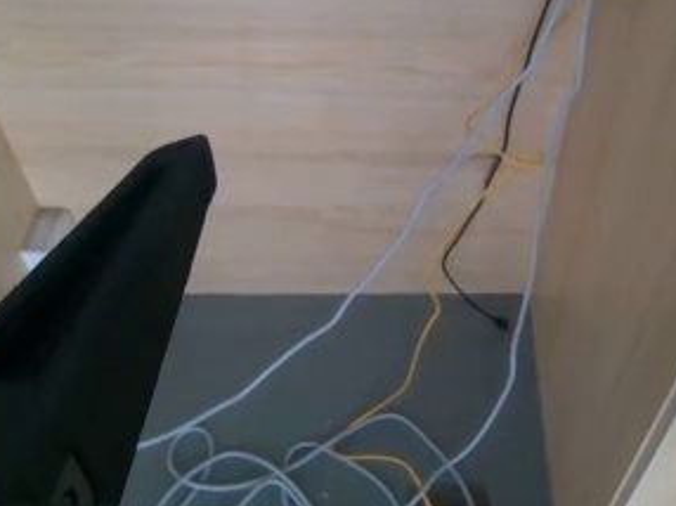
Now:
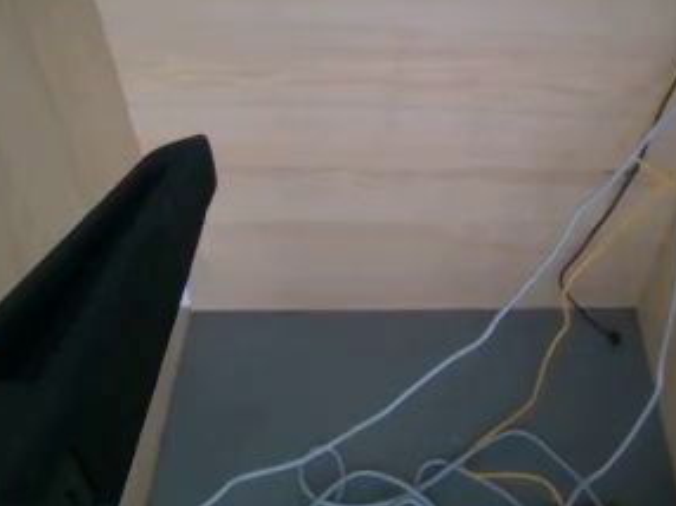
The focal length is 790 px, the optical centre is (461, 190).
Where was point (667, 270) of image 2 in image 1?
[542, 255]
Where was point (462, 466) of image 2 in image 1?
[330, 448]
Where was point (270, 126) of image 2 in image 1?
[126, 105]
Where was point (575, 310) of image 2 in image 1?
[457, 296]
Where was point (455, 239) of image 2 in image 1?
[331, 222]
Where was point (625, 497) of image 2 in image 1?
[488, 481]
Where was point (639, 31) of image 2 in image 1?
[480, 11]
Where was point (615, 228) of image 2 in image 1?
[490, 212]
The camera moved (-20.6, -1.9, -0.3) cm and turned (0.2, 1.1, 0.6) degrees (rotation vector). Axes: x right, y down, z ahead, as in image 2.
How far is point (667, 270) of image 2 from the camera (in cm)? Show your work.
Match in image 1: (542, 255)
Lens distortion: small
Corrected for the turn = (542, 255) rotated by (-0.2, -1.1, -0.6) degrees = (527, 257)
Disparity in x = 527 − 667 = -140 px
Pixels from centre = 527 − 461 = 66 px
Depth = (focal length × move right − pixels from centre × move ahead) / disparity = (790 × (-20.6) − 66 × (-0.3)) / (-140) = (-16274 − (-19.8)) / (-140) = -16254.2 / (-140) = 116.1 cm
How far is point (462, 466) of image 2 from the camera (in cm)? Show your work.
Match in image 1: (330, 448)
Lens distortion: small
Corrected for the turn = (330, 448) rotated by (-0.2, -1.1, -0.6) degrees = (317, 453)
Disparity in x = 317 − 462 = -145 px
Pixels from centre = 317 − 461 = -144 px
Depth = (focal length × move right − pixels from centre × move ahead) / disparity = (790 × (-20.6) − (-144) × (-0.3)) / (-145) = (-16274 − 43.2) / (-145) = -16317.2 / (-145) = 112.5 cm
